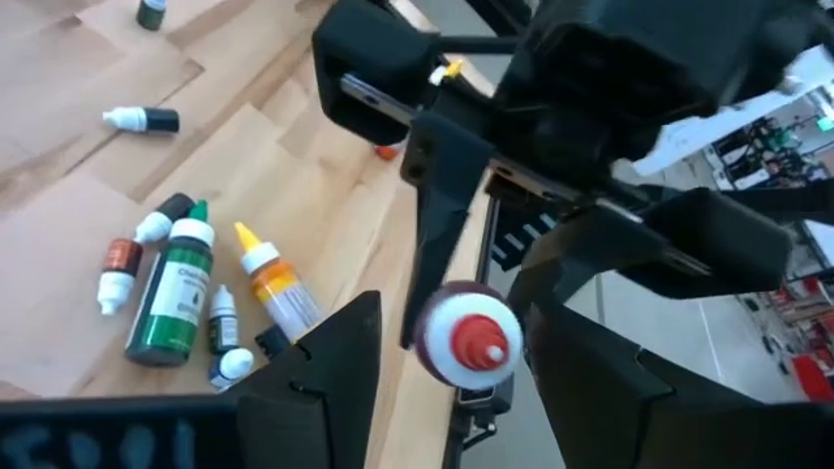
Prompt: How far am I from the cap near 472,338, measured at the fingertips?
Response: 9 millimeters.

